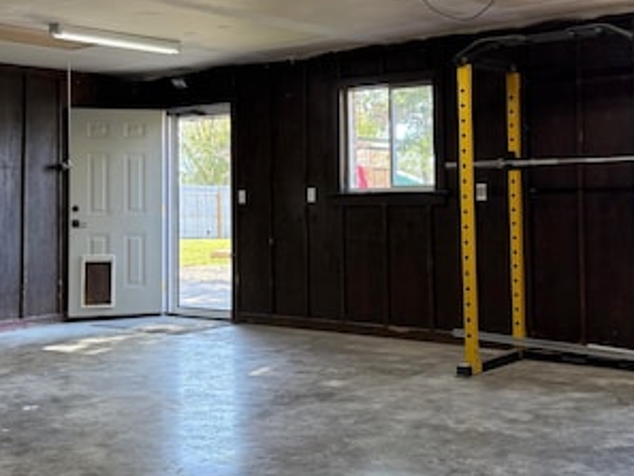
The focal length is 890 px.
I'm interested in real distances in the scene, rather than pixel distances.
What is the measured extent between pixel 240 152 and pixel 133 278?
1.83 metres

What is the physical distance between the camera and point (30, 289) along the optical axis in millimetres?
8989

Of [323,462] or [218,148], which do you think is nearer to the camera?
[323,462]

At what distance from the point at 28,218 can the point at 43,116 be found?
107 cm

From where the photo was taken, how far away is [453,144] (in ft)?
25.2

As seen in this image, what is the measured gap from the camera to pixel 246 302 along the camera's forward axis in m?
9.22

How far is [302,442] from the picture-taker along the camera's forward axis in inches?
188

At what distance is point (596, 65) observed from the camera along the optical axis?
273 inches

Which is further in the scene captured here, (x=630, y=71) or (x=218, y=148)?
(x=218, y=148)

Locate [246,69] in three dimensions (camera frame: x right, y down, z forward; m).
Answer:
(-0.73, -1.75, 9.07)

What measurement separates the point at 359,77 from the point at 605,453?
4.53m

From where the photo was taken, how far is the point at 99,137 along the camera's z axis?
934 centimetres

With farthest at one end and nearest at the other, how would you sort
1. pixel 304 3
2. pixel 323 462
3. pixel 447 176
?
pixel 447 176 > pixel 304 3 > pixel 323 462

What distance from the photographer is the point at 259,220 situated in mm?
9067

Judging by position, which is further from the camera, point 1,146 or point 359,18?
point 1,146

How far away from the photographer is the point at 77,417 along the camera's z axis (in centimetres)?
530

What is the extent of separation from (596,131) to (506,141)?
72 centimetres

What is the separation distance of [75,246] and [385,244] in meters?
3.33

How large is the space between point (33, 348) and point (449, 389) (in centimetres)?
370

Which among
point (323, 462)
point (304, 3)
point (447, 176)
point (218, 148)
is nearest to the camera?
point (323, 462)

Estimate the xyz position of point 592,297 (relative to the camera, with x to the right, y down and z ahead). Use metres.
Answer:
(2.11, 0.44, 7.07)

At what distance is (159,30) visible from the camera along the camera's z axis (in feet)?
23.3

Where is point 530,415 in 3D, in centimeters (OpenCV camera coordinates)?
(122, 101, 538)
